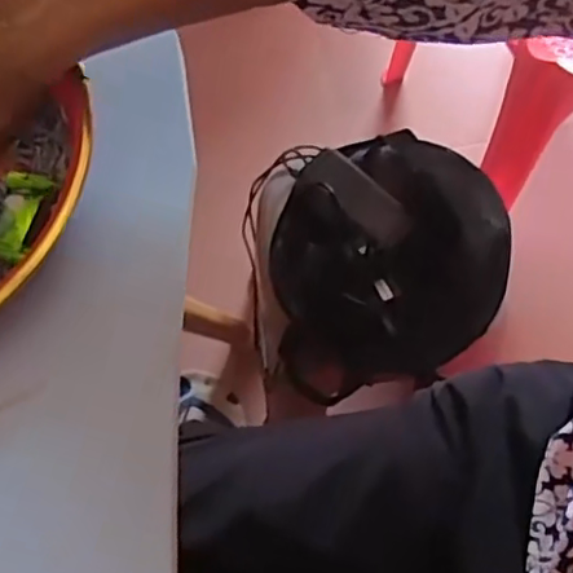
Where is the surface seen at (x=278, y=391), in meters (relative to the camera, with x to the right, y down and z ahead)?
(-0.009, 0.122, 0.870)

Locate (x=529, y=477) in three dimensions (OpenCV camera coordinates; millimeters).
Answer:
(134, 105, 407)

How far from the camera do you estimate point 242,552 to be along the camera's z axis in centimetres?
44.1

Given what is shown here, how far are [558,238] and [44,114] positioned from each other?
1.082m

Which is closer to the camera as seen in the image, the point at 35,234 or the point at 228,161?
the point at 35,234

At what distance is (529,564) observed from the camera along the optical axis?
1.284 feet

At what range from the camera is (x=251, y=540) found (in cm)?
44.1

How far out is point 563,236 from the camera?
1.266m

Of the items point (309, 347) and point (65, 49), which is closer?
point (65, 49)

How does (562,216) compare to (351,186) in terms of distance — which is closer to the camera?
(351,186)

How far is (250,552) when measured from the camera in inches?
17.32

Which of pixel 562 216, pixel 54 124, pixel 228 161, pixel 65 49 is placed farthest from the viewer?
pixel 228 161

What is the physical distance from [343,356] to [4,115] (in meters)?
0.492

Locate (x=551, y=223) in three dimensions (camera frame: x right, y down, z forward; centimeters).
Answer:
(45.7, -10.9, 126.1)

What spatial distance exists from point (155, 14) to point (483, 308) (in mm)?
493

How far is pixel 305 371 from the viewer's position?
2.677ft

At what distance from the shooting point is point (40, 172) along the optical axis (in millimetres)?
361

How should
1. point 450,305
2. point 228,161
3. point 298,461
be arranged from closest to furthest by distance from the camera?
point 298,461 < point 450,305 < point 228,161

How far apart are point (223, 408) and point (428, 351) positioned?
0.412m

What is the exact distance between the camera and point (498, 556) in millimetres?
397

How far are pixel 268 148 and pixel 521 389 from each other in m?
1.357

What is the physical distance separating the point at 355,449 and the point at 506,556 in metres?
0.106

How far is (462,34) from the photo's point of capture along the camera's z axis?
1.065ft
